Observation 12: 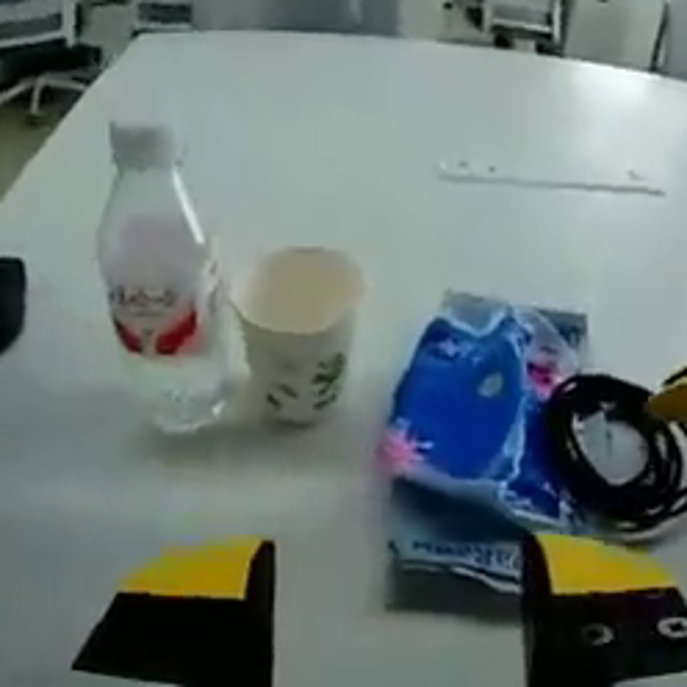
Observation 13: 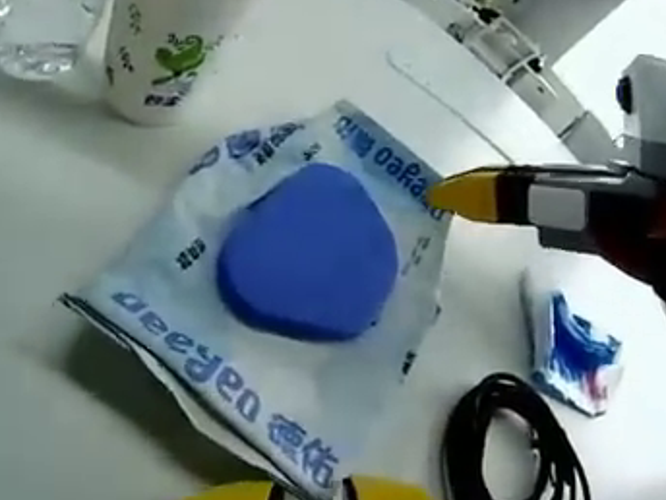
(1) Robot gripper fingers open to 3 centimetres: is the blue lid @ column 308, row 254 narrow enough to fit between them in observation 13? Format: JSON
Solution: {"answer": false}
